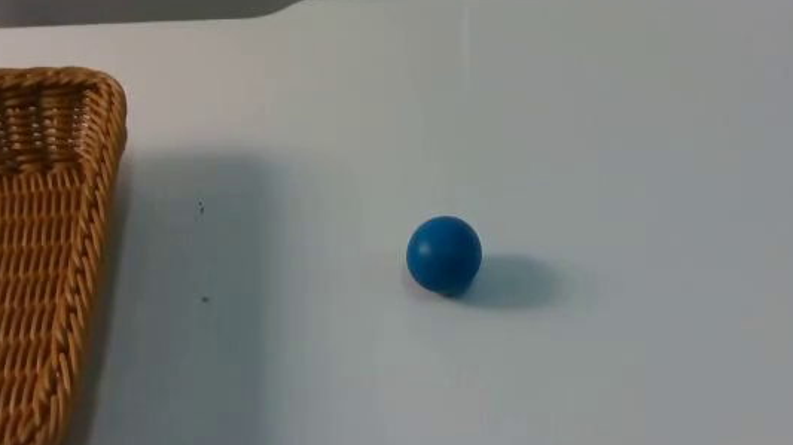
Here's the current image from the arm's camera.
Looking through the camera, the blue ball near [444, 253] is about 50.2 cm away.
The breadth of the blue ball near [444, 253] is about 4.2 cm.
